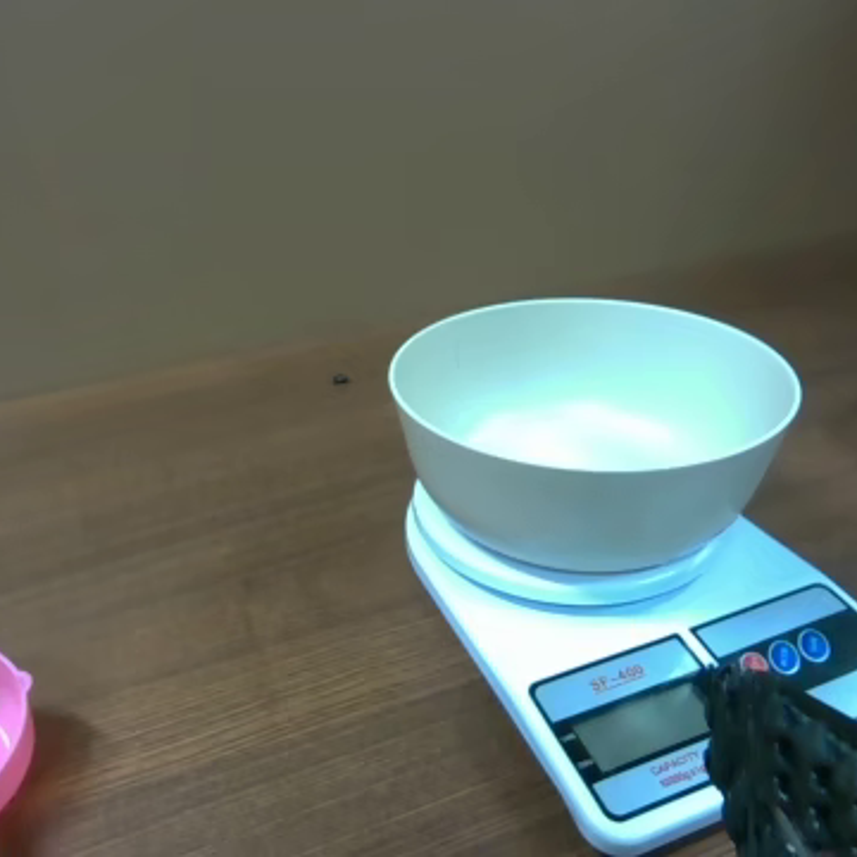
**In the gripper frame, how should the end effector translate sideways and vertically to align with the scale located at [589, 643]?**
Right by 8.7 cm and down by 13.5 cm.

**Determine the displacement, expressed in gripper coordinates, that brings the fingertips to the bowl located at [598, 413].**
Right by 12.1 cm, down by 9.7 cm and forward by 29.6 cm.

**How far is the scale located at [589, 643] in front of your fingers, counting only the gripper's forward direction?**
16.4 cm.

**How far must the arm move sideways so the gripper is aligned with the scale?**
Right by 8.7 cm.

